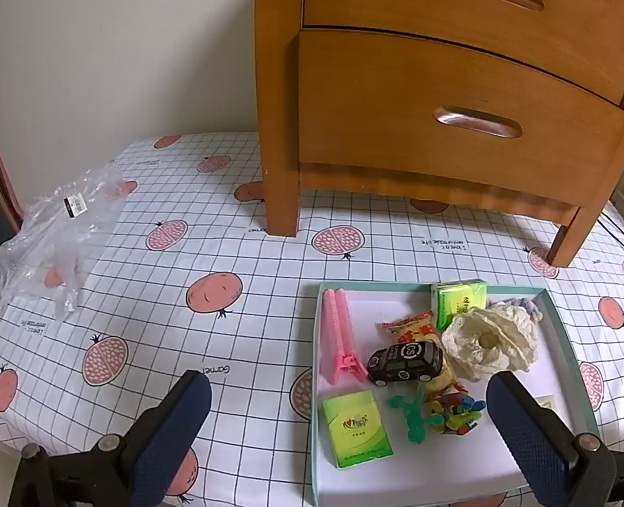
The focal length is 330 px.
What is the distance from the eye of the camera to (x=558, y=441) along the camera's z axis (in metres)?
0.054

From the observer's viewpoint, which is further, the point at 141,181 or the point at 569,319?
the point at 141,181

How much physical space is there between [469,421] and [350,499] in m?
0.124

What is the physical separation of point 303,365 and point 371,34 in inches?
12.98

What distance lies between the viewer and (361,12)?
0.801ft

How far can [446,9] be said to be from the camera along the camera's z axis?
22.4 centimetres

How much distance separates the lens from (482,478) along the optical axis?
20.8cm

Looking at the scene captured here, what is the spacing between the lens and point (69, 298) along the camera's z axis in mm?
359

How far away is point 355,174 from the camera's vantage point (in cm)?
36.6

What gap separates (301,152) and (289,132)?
27 mm

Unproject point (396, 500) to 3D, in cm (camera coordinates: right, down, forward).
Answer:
(6.5, 20.5, 20.5)

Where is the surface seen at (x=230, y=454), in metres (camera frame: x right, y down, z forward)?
(-0.077, 0.175, 0.241)

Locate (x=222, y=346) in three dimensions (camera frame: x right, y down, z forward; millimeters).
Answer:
(-96, 96, 323)

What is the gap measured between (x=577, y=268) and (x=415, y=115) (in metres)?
0.379

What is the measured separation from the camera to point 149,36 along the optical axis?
572 mm

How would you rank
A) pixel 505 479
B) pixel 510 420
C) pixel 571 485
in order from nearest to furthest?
pixel 571 485
pixel 510 420
pixel 505 479

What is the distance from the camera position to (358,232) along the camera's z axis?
0.450 m

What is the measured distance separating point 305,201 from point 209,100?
0.411 metres

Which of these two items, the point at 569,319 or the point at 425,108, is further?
the point at 569,319

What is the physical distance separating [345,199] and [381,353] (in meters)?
0.289

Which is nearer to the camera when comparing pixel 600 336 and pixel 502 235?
pixel 600 336

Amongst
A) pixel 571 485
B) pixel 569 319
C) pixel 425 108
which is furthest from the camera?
pixel 569 319

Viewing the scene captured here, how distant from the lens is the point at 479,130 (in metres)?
0.293
